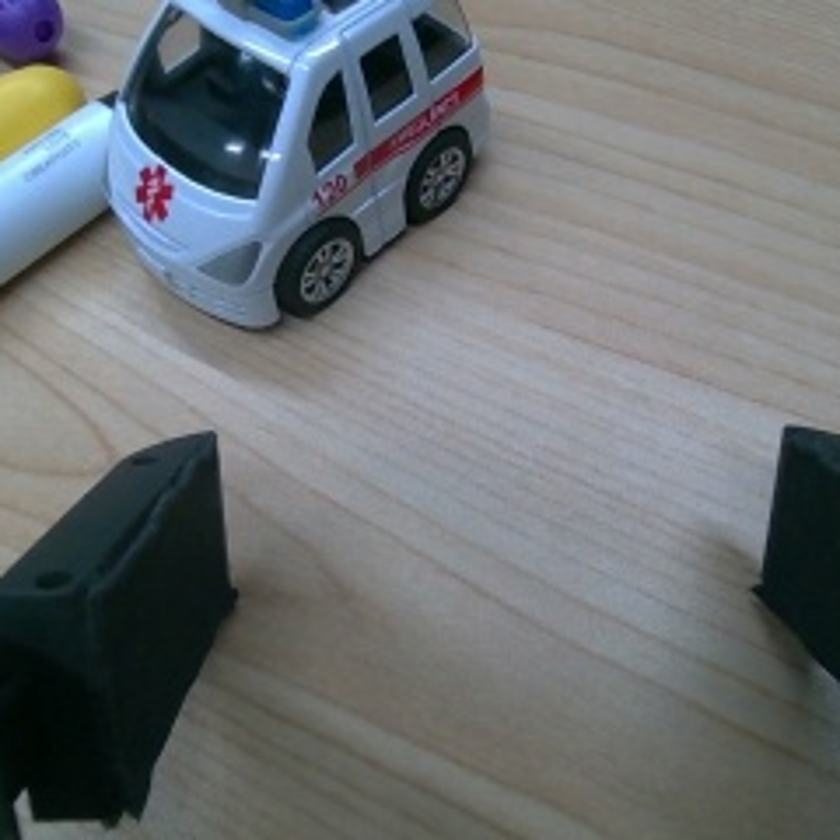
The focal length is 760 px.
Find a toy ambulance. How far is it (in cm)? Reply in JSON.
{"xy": [299, 131], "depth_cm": 10.6}
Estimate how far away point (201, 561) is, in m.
0.079
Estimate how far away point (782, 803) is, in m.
0.090
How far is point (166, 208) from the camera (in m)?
0.113
